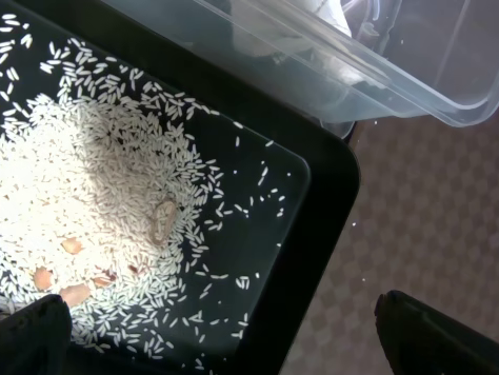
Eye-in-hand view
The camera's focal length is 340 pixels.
**Question:** Is the black tray at pixel (85, 17) right of the gripper or left of it?
**Answer:** left

**Question:** wrist cam says up or down from the tool axis for the black tray at pixel (85, 17)?
**Answer:** up

**Question:** gripper pushed 100 mm where it points... still short of the black tray at pixel (85, 17)? Reply YES or NO.
**Answer:** YES

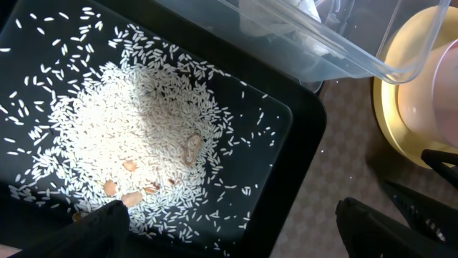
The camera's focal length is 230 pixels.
**Question:** Is the yellow plate at pixel (406, 142) right of the gripper or left of it?
**Answer:** right

**Question:** wrist cam says up or down from the tool axis for the black tray at pixel (142, 11)?
**Answer:** up

**Question:** gripper pushed 60 mm where it points... still short of the black tray at pixel (142, 11)? Reply YES or NO.
**Answer:** YES

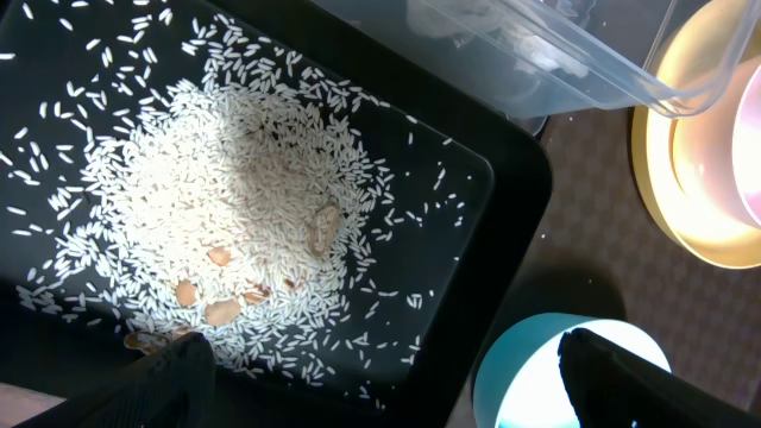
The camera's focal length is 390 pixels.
**Question:** Is the light blue bowl at pixel (527, 354) right of the gripper or left of it?
**Answer:** right

**Question:** wrist cam says up or down from the tool axis for the light blue bowl at pixel (527, 354)?
**Answer:** down

**Question:** gripper pushed 62 mm where it points... still short of the light blue bowl at pixel (527, 354)? Reply YES or NO.
**Answer:** YES

